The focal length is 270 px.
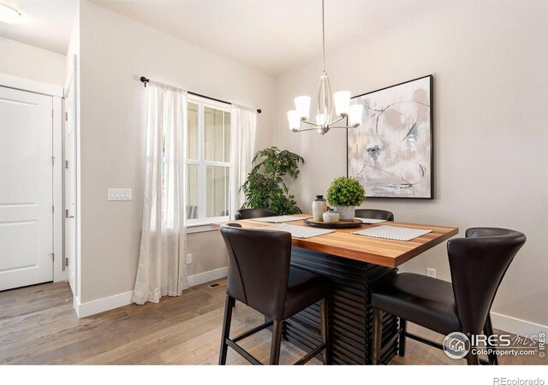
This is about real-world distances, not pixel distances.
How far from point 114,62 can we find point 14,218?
7.06ft

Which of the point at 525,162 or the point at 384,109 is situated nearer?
the point at 525,162

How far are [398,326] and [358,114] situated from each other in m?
1.61

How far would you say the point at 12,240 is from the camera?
3027mm

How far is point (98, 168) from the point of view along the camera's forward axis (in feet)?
8.20

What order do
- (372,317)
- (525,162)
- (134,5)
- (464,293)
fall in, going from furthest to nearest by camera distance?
(134,5)
(525,162)
(372,317)
(464,293)

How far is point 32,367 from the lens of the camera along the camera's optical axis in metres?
0.80

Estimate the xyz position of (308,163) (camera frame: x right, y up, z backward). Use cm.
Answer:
(47, 39, -364)

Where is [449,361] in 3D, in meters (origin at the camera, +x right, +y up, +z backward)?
(1.18, -1.14, -1.79)

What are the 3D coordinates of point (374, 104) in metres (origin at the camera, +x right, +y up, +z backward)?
(1.09, 0.95, -2.88)

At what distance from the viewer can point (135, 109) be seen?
8.97 ft

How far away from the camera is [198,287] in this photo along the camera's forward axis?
3113 millimetres

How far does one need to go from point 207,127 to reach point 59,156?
186cm

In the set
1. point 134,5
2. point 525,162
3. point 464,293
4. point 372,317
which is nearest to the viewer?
point 464,293

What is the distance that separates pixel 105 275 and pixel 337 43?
3.53 m

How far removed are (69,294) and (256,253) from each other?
9.09 feet

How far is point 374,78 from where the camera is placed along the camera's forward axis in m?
2.93

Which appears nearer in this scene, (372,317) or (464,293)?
(464,293)

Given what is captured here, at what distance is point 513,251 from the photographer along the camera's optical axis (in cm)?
113

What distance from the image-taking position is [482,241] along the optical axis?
1.09m

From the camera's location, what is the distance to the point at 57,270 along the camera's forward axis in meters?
3.32

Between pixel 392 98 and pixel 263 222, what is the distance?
1.87 metres

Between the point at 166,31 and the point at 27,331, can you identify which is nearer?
the point at 27,331
